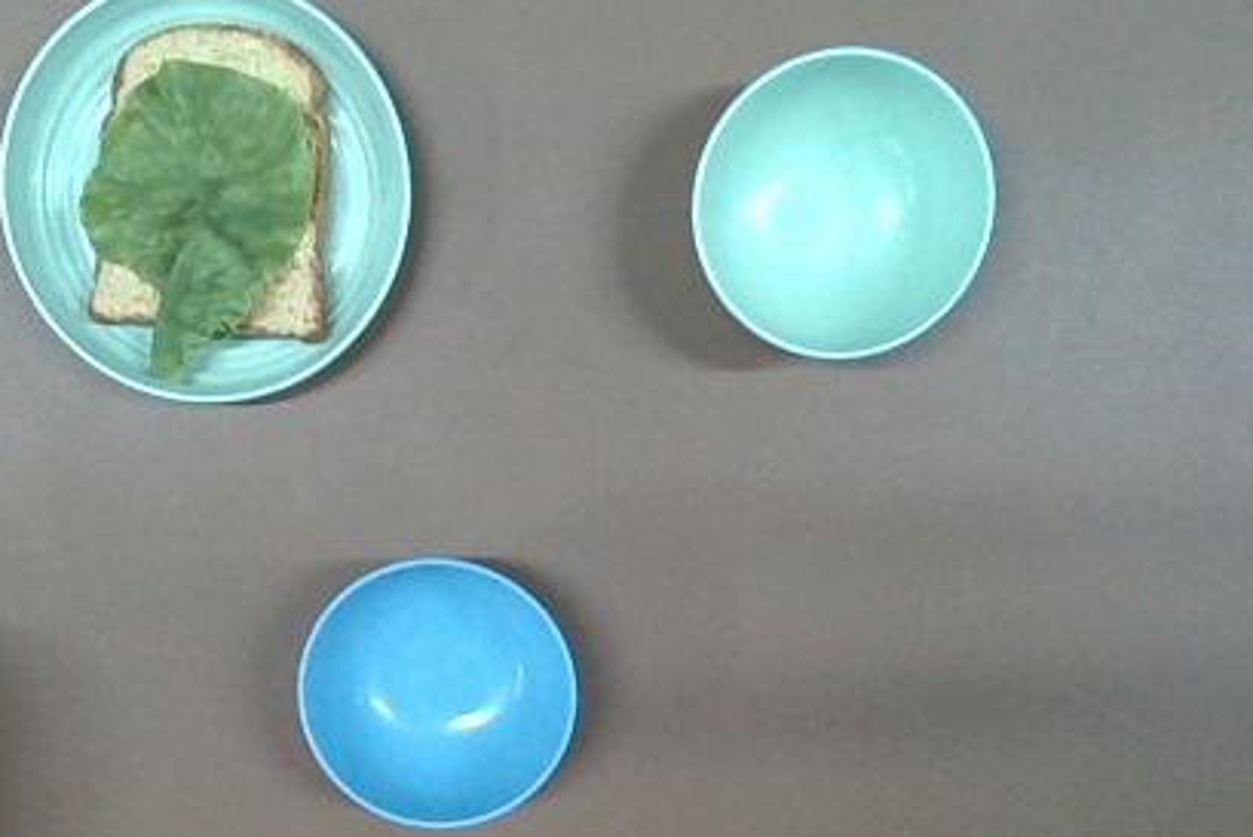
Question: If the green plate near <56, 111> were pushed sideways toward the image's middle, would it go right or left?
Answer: Right.

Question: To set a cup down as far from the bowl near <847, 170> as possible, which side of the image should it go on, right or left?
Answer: Left.

